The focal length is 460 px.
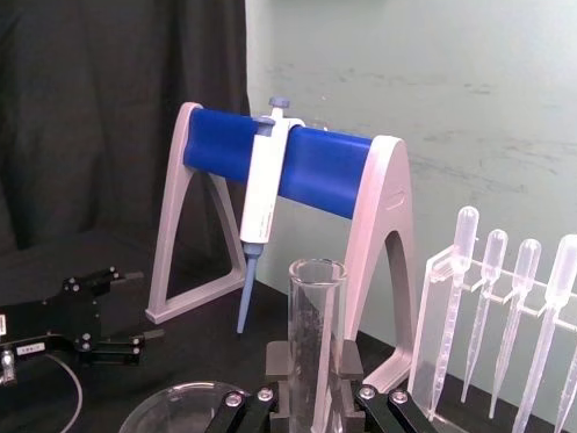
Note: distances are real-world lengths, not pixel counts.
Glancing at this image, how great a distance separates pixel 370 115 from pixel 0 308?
25.29 inches

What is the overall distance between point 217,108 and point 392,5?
35.1 cm

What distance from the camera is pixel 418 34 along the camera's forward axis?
71.9 cm

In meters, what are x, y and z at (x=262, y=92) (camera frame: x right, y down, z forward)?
(-0.055, -0.266, 0.977)

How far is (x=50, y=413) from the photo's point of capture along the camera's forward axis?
44.6cm

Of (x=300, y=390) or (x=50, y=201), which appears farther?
(x=50, y=201)

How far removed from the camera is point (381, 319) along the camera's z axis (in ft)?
3.137

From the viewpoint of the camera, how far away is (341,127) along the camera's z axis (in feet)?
2.848

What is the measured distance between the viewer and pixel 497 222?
73.3cm

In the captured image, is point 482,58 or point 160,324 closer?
point 160,324

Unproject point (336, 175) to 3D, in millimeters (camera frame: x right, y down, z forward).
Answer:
(41, -36, 402)

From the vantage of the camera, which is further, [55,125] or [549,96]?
[55,125]

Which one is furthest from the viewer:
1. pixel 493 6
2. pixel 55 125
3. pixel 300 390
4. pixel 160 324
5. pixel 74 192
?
pixel 74 192

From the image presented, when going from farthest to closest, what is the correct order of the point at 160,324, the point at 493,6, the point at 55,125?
the point at 55,125 → the point at 493,6 → the point at 160,324

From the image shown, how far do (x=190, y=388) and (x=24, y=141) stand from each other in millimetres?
597

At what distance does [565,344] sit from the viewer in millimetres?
717

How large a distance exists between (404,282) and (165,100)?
58.9cm

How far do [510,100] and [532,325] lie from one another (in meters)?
0.361

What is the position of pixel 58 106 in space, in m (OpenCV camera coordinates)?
(-0.383, -0.184, 0.746)

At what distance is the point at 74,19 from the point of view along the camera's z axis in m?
0.718

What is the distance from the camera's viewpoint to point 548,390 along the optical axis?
75.3cm

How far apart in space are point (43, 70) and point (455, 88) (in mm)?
652

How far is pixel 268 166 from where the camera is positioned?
42.0 cm
